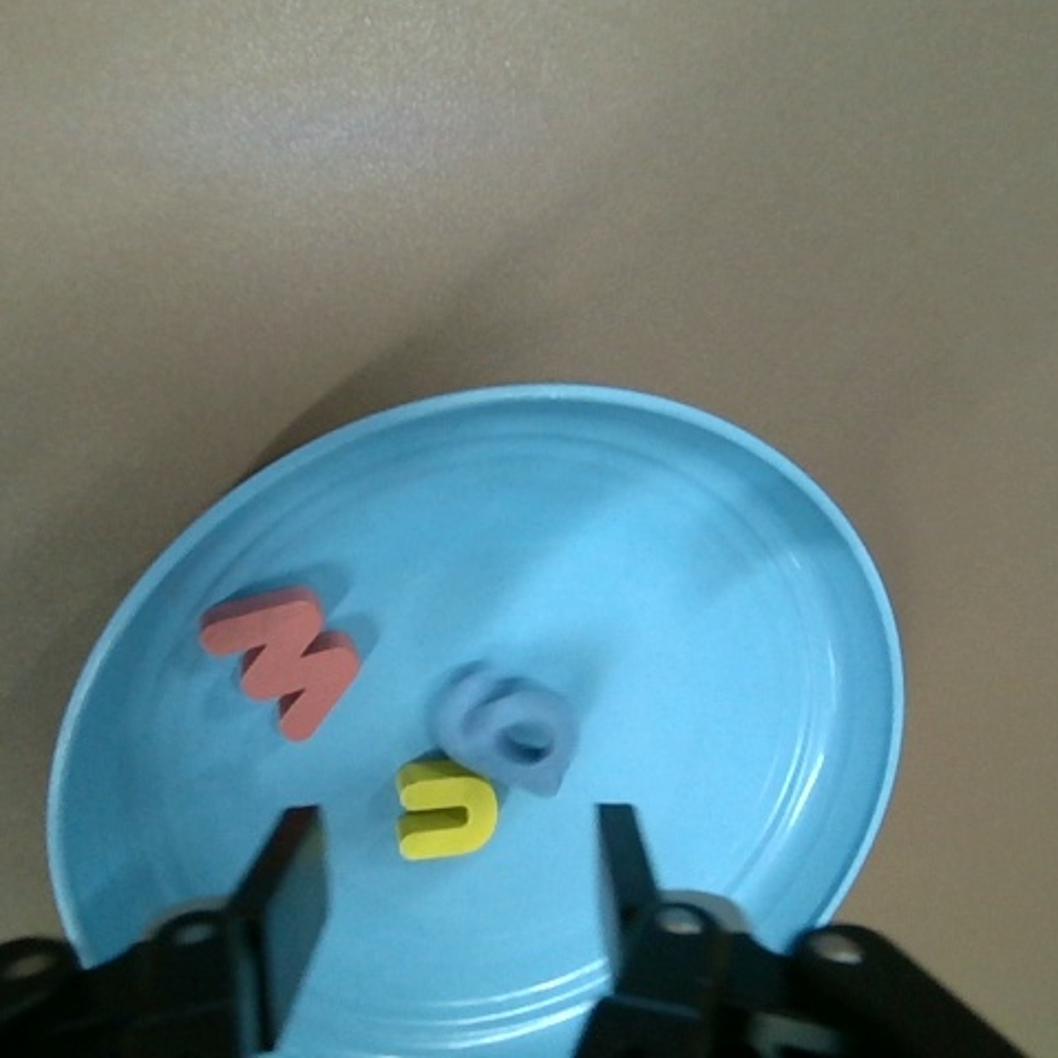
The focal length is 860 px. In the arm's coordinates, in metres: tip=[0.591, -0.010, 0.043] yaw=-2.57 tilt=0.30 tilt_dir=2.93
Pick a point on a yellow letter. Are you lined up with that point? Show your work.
Yellow letter: pixel (447, 811)
Where the gripper would land: (430, 724)
Gap right in the image ~ 0.002 m
Gap up in the image ~ -0.024 m
Image right, in the arm's axes = (cos(yaw), sin(yaw)) = (cos(-2.57), sin(-2.57)) = (-0.841, -0.541)
Image up, in the arm's axes = (-sin(yaw), cos(yaw)) = (0.541, -0.841)
Move = gap right * image right + gap up * image up = 0.002 * (-0.841, -0.541) + (-0.024) * (0.541, -0.841) = (-0.015, 0.019) m
New position = tip + move = (0.591, -0.010) + (-0.015, 0.019) = (0.576, 0.009) m
Length of the move = sqrt((-0.015)**2 + 0.019**2) = 0.024 m
Lined up (within 0.02 m)? 0.024 >= 0.02, so no
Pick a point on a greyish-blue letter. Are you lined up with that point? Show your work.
Greyish-blue letter: pixel (506, 723)
Where the gripper would land: (430, 724)
Gap right in the image ~ 0.019 m
Gap up in the image ~ -0.002 m
Image right, in the arm's axes = (cos(yaw), sin(yaw)) = (cos(-2.57), sin(-2.57)) = (-0.841, -0.541)
Image up, in the arm's axes = (-sin(yaw), cos(yaw)) = (0.541, -0.841)
Move = gap right * image right + gap up * image up = 0.019 * (-0.841, -0.541) + (-0.002) * (0.541, -0.841) = (-0.017, -0.009) m
New position = tip + move = (0.591, -0.010) + (-0.017, -0.009) = (0.574, -0.019) m
Length of the move = sqrt((-0.017)**2 + (-0.009)**2) = 0.019 m
Lined up (within 0.02 m)? 0.019 < 0.02, so yes
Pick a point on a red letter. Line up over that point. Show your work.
Red letter: pixel (283, 659)
Where the gripper would land: (430, 724)
Gap right in the image ~ -0.031 m
Gap up in the image ~ 0.024 m
Image right, in the arm's axes = (cos(yaw), sin(yaw)) = (cos(-2.57), sin(-2.57)) = (-0.841, -0.541)
Image up, in the arm's axes = (-sin(yaw), cos(yaw)) = (0.541, -0.841)
Move = gap right * image right + gap up * image up = -0.031 * (-0.841, -0.541) + 0.024 * (0.541, -0.841) = (0.039, -0.003) m
New position = tip + move = (0.591, -0.010) + (0.039, -0.003) = (0.630, -0.013) m
Length of the move = sqrt(0.039**2 + (-0.003)**2) = 0.039 m
Lined up before moving (within 0.02 m)? 0.039 >= 0.02, so no
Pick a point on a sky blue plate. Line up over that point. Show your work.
Sky blue plate: pixel (758, 570)
Where the gripper would land: (430, 724)
Gap right in the image ~ 0.080 m
Gap up in the image ~ 0.033 m
Image right, in the arm's axes = (cos(yaw), sin(yaw)) = (cos(-2.57), sin(-2.57)) = (-0.841, -0.541)
Image up, in the arm's axes = (-sin(yaw), cos(yaw)) = (0.541, -0.841)
Move = gap right * image right + gap up * image up = 0.080 * (-0.841, -0.541) + 0.033 * (0.541, -0.841) = (-0.049, -0.071) m
New position = tip + move = (0.591, -0.010) + (-0.049, -0.071) = (0.542, -0.081) m
Length of the move = sqrt((-0.049)**2 + (-0.071)**2) = 0.086 m
Lined up before moving (within 0.02 m)? 0.086 >= 0.02, so no
